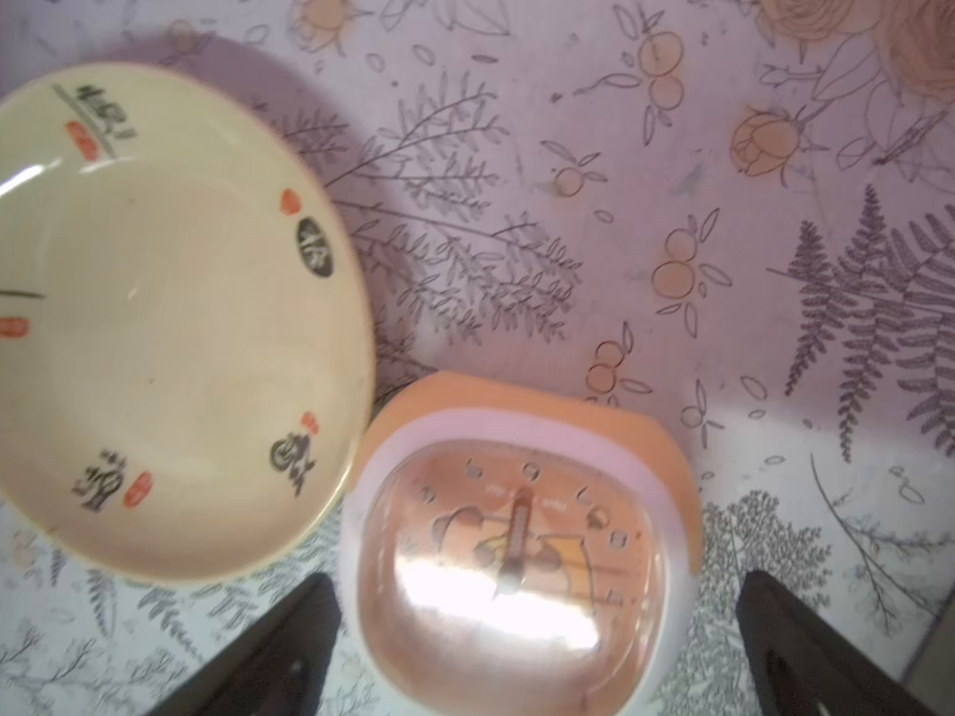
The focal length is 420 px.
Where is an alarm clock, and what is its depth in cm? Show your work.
Position in the image: (522, 534)
Edge pixels: (342, 529), (693, 605)
Apparent size = √((693 − 342)² + (605 − 529)²) = 359 px
Physical size ≈ 9.5 cm
Depth = focal length × physical size ÷ apparent size = 420 × 9.5 ÷ 359 = 11.1 cm
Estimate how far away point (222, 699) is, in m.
0.06
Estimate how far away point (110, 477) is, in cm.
15.2
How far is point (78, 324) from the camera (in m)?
0.15
